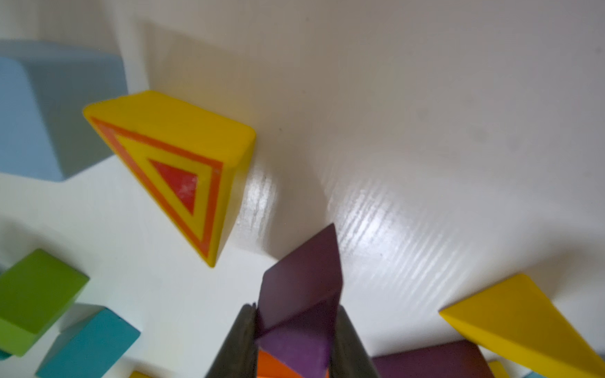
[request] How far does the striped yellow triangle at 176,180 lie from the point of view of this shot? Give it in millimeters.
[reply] approximately 62 millimeters
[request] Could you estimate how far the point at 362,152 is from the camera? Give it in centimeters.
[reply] approximately 9 centimeters
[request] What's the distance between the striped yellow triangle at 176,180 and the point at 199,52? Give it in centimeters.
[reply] approximately 4 centimeters
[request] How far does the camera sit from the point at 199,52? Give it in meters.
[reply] approximately 0.07 meters
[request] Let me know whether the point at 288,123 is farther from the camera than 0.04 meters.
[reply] yes
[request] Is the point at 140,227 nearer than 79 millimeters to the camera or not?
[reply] no
